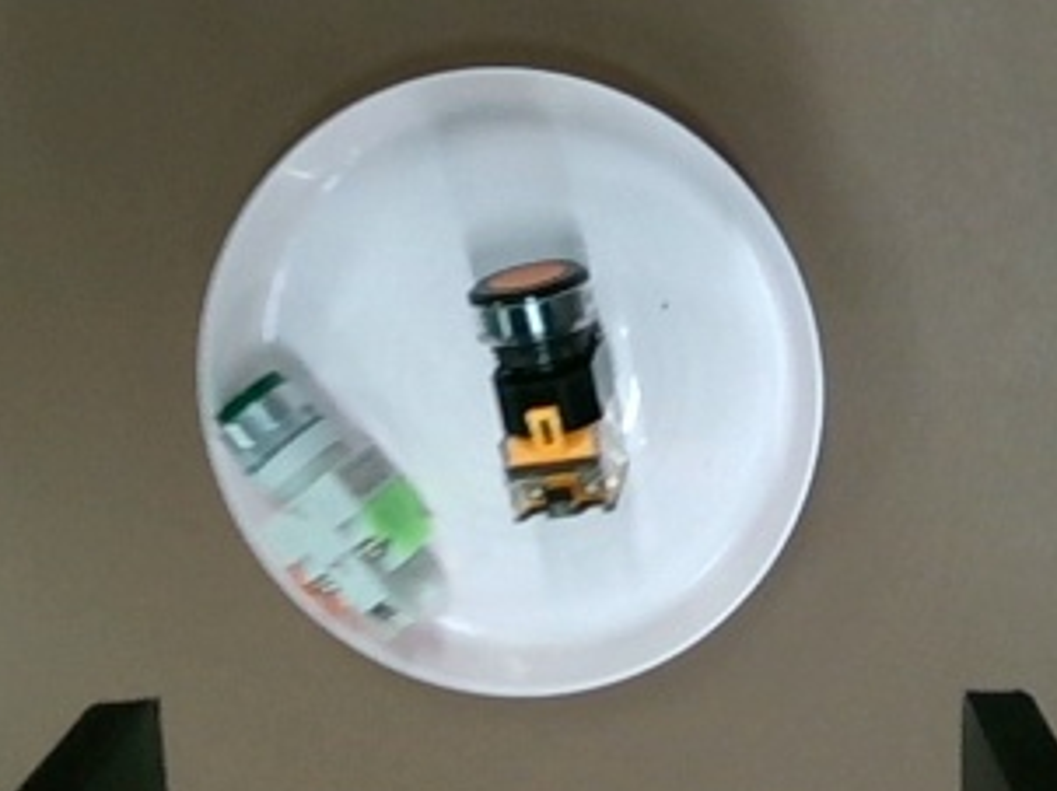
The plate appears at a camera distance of 39.4 centimeters.
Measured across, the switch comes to 2.8 centimeters.
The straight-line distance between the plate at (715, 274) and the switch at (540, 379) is 6.0 centimeters.
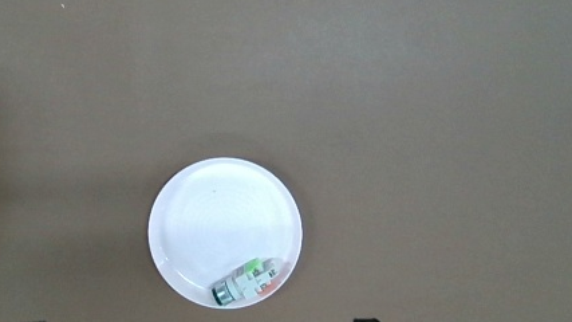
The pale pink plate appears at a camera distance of 63.4 centimeters.
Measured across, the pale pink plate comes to 18.5 centimeters.
